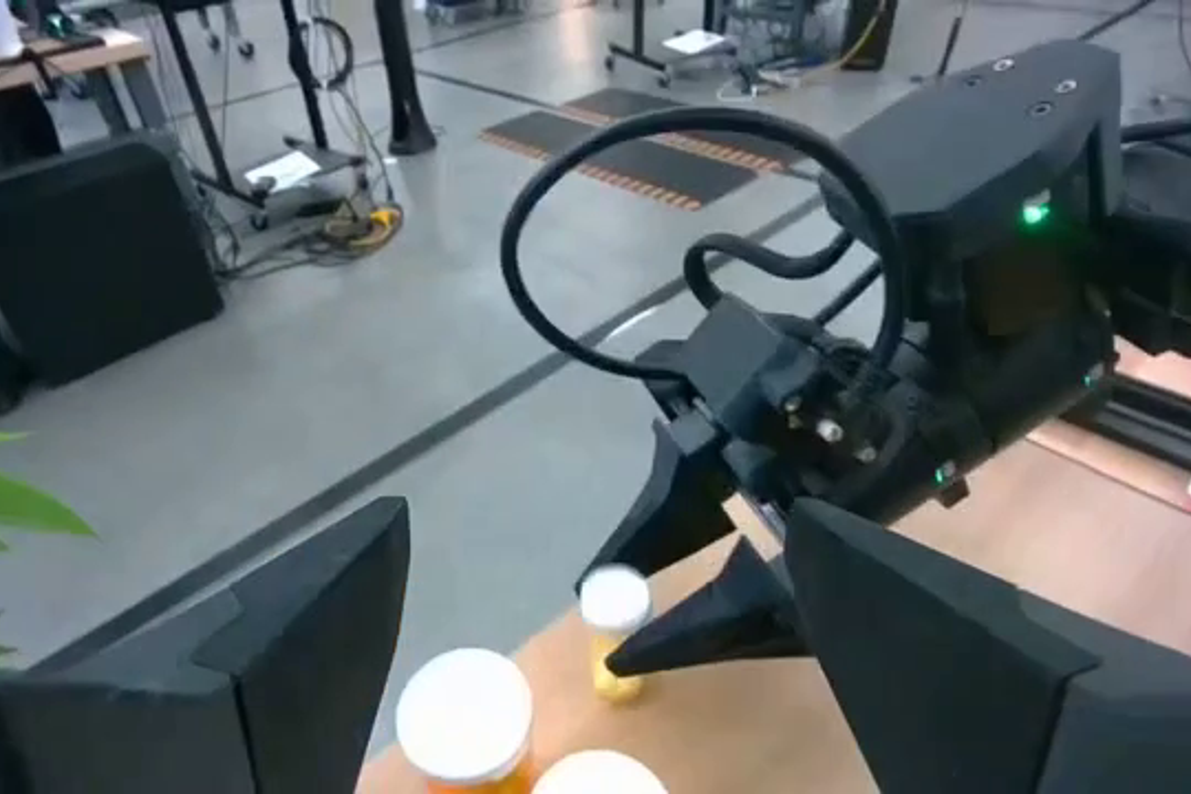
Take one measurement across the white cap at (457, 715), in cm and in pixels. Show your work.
True span ~ 4.4 cm
Edge pixels: (398, 709), (530, 723)
Span in the image = sqrt((530 - 398)**2 + (723 - 709)**2) = 133 px
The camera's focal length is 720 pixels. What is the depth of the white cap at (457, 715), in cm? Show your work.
Depth = focal length * true span / span in the image = 720 * 4.4 / 133 = 23.8 cm
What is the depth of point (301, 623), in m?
0.07
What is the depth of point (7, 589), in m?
1.62
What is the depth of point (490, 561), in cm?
158.9
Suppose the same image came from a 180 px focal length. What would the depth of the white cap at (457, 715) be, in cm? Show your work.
Depth = focal length * true span / span in the image = 180 * 4.4 / 133 = 6.0 cm
